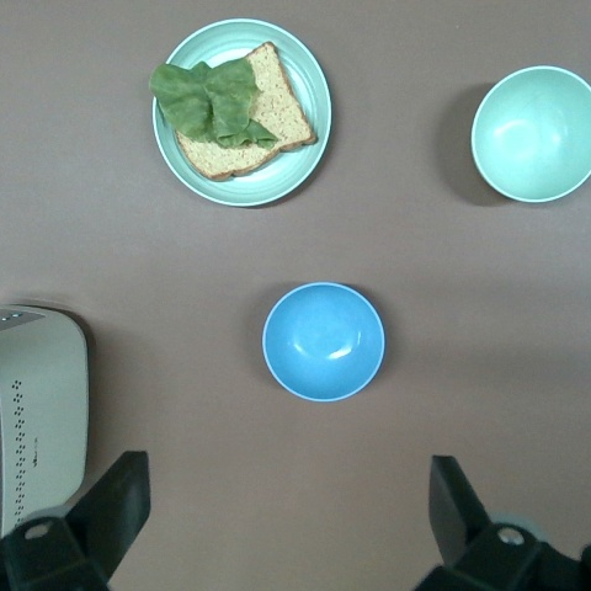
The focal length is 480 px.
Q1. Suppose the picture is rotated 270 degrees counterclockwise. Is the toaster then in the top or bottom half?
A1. top

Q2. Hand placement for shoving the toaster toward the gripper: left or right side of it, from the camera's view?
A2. left

